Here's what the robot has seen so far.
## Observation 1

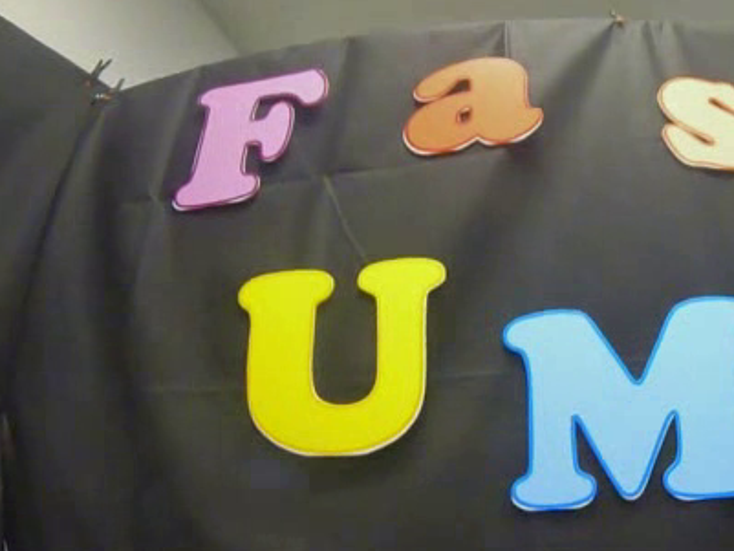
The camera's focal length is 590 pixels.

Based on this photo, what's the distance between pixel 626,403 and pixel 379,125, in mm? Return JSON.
{"estimate_mm": 640}

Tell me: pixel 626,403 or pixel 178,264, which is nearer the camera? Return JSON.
{"estimate": "pixel 626,403"}

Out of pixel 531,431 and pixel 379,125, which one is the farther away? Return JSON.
{"estimate": "pixel 379,125"}

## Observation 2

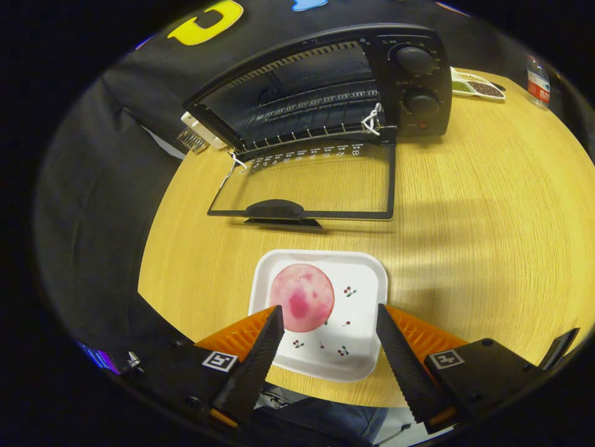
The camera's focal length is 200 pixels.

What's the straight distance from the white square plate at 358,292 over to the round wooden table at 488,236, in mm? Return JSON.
{"estimate_mm": 146}

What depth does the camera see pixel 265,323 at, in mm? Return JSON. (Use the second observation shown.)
{"estimate_mm": 115}

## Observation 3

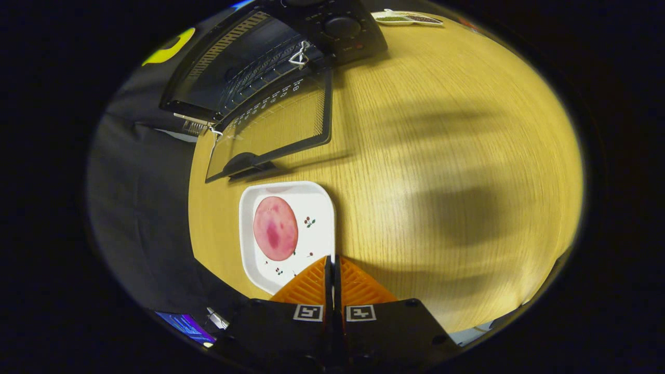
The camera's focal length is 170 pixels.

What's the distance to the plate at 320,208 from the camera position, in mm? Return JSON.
{"estimate_mm": 153}

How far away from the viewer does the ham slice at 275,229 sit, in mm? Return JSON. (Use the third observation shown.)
{"estimate_mm": 170}

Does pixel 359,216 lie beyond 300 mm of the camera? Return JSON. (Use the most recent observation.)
{"estimate": false}

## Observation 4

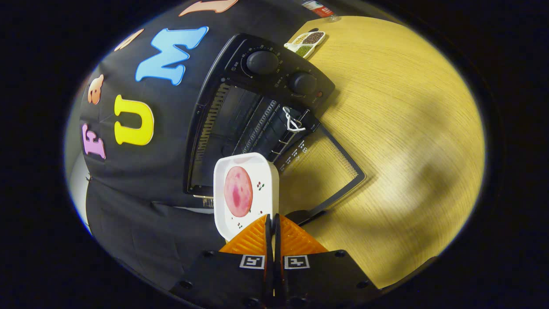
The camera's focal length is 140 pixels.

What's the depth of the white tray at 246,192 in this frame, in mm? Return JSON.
{"estimate_mm": 177}

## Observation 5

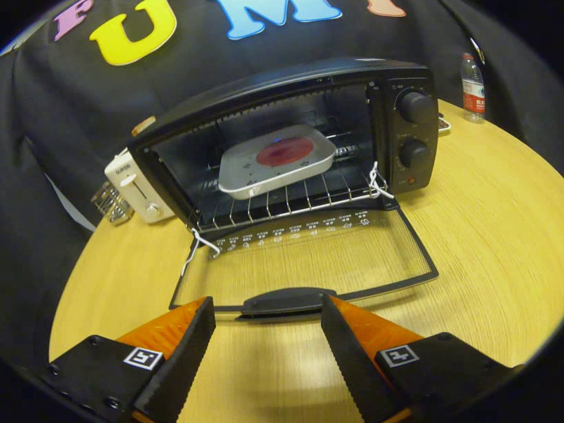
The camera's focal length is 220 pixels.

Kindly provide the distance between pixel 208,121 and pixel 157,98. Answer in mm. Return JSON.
{"estimate_mm": 520}

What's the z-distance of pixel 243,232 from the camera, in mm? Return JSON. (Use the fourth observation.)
{"estimate_mm": 98}

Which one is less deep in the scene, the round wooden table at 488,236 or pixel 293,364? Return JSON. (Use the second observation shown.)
{"estimate": "round wooden table at 488,236"}

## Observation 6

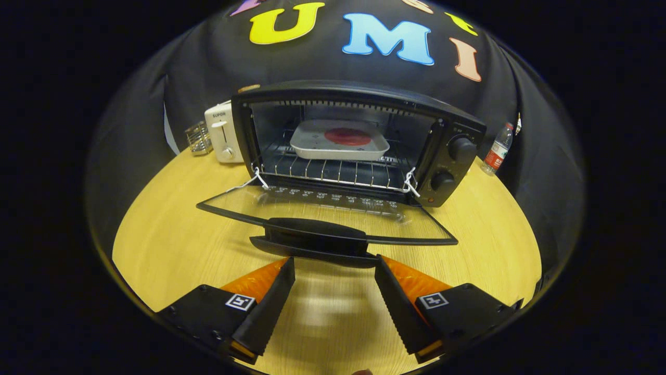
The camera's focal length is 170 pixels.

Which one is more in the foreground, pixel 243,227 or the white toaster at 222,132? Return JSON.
{"estimate": "pixel 243,227"}

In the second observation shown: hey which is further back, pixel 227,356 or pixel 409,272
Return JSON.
{"estimate": "pixel 409,272"}

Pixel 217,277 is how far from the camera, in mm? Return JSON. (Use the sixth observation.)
{"estimate_mm": 131}

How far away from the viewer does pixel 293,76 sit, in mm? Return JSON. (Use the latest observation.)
{"estimate_mm": 412}

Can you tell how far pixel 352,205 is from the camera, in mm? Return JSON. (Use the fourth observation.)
{"estimate_mm": 150}

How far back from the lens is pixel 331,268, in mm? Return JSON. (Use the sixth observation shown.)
{"estimate_mm": 168}

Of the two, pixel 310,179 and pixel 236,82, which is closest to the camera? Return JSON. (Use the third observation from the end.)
{"estimate": "pixel 236,82"}

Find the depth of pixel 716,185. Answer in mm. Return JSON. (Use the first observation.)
{"estimate_mm": 757}

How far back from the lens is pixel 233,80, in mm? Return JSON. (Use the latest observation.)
{"estimate_mm": 388}

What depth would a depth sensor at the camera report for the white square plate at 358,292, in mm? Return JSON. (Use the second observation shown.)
{"estimate_mm": 171}

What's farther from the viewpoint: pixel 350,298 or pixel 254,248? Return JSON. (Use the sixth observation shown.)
{"estimate": "pixel 254,248"}

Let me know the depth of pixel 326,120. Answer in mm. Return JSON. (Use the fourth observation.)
{"estimate_mm": 211}

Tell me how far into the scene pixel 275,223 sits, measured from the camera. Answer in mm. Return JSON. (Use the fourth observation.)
{"estimate_mm": 116}

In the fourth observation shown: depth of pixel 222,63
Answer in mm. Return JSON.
{"estimate_mm": 110}

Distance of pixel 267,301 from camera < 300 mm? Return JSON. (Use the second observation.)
{"estimate": true}

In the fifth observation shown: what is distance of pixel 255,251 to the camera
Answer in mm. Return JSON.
{"estimate_mm": 249}

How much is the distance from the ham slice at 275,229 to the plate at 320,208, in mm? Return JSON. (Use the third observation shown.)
{"estimate_mm": 62}

